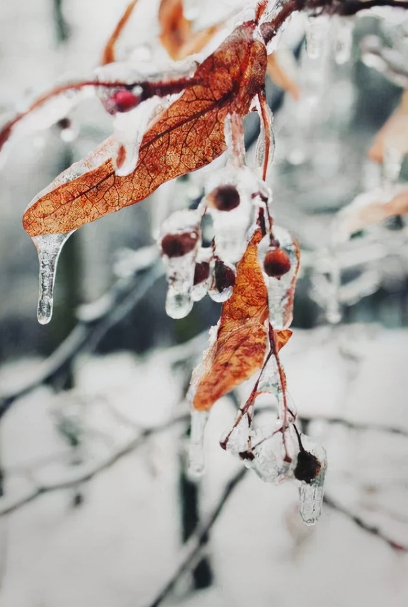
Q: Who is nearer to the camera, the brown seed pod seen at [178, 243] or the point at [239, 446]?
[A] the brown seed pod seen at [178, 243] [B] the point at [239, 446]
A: A
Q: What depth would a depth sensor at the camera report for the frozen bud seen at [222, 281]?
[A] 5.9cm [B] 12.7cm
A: B
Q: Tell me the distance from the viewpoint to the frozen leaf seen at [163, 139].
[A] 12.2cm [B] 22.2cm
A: A
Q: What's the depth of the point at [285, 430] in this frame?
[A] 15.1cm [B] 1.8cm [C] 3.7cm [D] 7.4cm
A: A
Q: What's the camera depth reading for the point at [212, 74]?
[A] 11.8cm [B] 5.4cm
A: A
